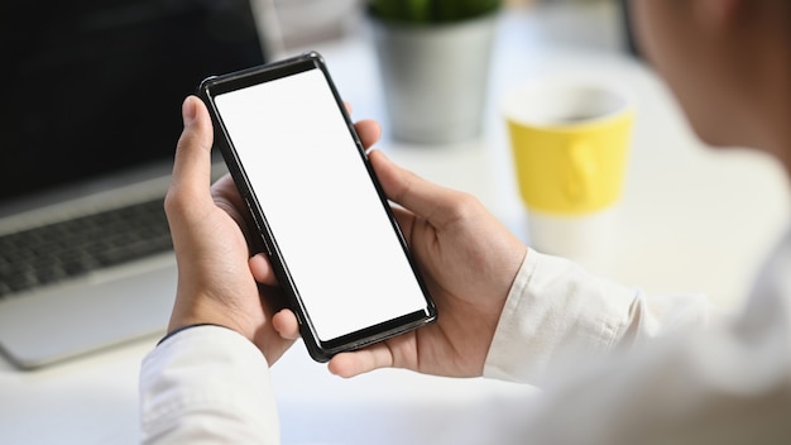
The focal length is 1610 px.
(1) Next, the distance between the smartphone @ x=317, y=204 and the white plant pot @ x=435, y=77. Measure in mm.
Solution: 295 millimeters
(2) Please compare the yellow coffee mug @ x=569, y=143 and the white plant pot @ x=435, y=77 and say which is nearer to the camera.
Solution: the yellow coffee mug
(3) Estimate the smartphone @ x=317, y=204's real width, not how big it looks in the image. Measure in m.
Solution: 0.072 meters
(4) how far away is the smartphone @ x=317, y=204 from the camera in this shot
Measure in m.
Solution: 0.899 meters
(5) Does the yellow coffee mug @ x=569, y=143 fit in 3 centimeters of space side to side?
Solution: no
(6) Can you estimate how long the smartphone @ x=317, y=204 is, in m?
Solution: 0.167 meters
